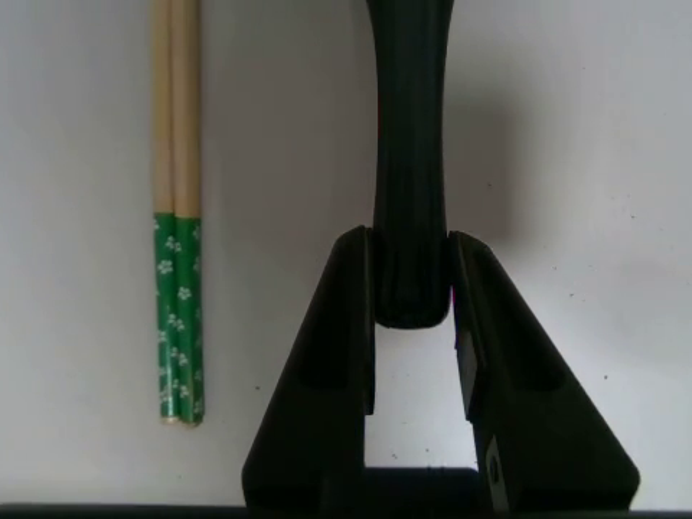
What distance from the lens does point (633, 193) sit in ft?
0.514

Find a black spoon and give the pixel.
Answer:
(411, 130)

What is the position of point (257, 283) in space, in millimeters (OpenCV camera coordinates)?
(-32, 9, 172)

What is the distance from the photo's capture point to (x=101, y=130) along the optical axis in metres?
0.160

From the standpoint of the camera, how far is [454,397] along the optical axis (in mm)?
177

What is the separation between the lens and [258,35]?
15.1cm

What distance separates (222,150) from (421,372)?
0.347 ft

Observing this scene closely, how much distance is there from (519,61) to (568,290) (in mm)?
82

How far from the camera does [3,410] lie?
0.187 metres

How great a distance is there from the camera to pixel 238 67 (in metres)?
0.154

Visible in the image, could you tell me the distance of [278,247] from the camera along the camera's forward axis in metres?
0.168

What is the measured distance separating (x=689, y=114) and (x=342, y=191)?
119mm

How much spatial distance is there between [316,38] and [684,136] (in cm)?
12.6

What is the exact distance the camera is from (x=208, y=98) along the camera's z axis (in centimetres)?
15.6

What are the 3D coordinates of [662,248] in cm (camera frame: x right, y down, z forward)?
(11.4, -0.4, 16.1)
